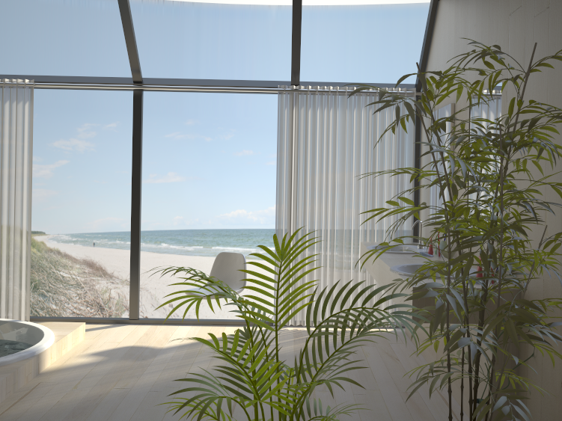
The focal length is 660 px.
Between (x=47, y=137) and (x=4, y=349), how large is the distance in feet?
35.9

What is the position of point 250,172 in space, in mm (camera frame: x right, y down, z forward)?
(-741, -929, 16081)

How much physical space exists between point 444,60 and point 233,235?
38.2 ft

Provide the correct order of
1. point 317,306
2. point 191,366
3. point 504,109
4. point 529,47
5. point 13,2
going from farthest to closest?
point 13,2 → point 191,366 → point 504,109 → point 529,47 → point 317,306

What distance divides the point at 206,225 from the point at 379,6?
22.0 feet

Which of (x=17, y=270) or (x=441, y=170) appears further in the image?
(x=17, y=270)

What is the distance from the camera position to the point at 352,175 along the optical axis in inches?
223

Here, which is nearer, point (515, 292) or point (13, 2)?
point (515, 292)

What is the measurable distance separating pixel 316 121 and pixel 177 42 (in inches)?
435

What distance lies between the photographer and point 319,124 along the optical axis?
571cm

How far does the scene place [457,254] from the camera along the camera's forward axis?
14.6ft

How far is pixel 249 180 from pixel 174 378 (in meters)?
11.9

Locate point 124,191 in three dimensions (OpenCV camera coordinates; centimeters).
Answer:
(-368, -45, 1573)

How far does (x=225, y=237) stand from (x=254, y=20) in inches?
209

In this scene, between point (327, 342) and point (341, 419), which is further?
point (341, 419)

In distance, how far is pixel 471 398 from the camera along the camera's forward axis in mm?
2165

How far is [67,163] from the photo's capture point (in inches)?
600

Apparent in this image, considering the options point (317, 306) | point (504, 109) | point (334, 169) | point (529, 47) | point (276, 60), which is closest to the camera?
point (317, 306)

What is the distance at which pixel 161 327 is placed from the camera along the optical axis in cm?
578

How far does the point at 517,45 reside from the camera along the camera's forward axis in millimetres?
3294

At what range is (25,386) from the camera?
13.5 ft

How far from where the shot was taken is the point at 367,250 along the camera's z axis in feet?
16.9

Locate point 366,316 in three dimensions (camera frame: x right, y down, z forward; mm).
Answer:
(260, 323, 2024)
